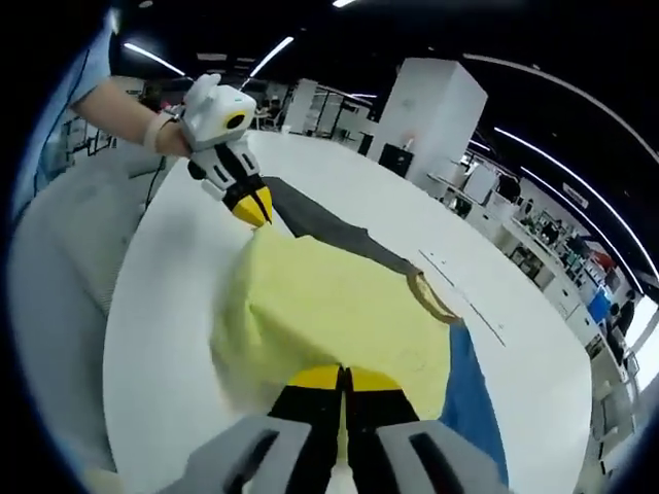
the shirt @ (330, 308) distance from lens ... 0.242 m.
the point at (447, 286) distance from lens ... 0.394 m.
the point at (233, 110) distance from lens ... 0.166 m.
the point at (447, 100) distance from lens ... 1.933 m.
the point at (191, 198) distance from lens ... 0.360 m.
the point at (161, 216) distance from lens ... 0.285 m.
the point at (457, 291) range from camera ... 0.391 m.
